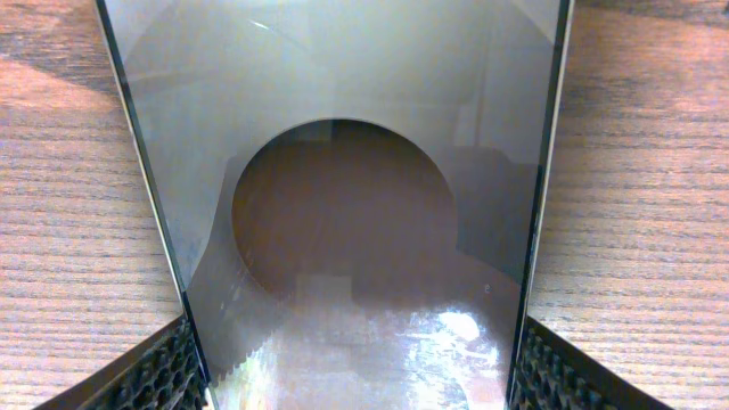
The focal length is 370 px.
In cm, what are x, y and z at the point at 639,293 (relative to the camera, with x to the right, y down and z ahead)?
(6.8, 2.2, 9.1)

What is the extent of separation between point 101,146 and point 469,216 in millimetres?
79

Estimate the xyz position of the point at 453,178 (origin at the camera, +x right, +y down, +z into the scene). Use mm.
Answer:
(17, -6, 74)

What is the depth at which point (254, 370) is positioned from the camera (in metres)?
0.09

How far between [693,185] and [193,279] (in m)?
0.11

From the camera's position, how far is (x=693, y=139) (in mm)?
76

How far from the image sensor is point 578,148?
77mm

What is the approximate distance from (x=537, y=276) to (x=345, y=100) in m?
0.06

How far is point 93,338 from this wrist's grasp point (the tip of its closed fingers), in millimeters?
72

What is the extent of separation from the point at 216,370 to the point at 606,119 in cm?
10.5

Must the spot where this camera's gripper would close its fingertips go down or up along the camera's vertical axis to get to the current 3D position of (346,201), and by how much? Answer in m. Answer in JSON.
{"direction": "up", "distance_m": 0.035}

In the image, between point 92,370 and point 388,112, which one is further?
point 92,370

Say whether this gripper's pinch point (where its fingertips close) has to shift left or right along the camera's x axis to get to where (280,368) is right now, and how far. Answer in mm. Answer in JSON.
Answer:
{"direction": "left", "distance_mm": 20}

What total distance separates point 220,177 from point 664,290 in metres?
0.11

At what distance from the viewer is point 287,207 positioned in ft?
0.25

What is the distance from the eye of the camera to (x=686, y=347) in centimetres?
9.8

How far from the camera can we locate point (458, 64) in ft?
0.22

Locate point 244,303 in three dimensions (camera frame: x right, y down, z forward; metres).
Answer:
(-0.028, 0.022, 0.085)

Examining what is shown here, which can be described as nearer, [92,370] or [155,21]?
[155,21]

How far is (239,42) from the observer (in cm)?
6.5

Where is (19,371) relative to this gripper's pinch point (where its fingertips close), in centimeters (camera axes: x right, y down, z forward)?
(-9.6, 1.3, 0.7)

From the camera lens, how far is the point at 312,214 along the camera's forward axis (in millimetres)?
77

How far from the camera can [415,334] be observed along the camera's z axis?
0.09m

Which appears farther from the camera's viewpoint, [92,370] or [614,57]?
[92,370]

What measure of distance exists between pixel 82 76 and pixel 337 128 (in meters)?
0.05
